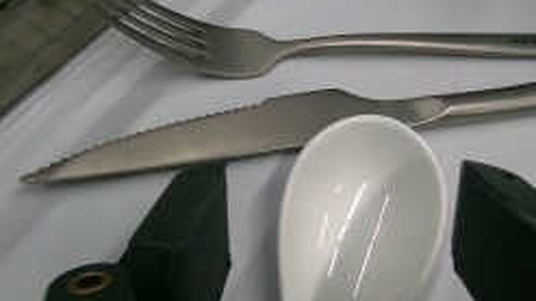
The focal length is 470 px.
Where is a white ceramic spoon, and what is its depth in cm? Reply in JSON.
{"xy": [363, 232], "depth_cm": 11.5}
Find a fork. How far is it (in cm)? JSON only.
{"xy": [330, 44], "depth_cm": 17.1}
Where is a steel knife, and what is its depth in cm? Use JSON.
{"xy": [276, 124], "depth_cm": 14.8}
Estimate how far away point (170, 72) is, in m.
0.157
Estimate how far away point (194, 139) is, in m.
0.140
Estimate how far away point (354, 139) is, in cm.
11.4
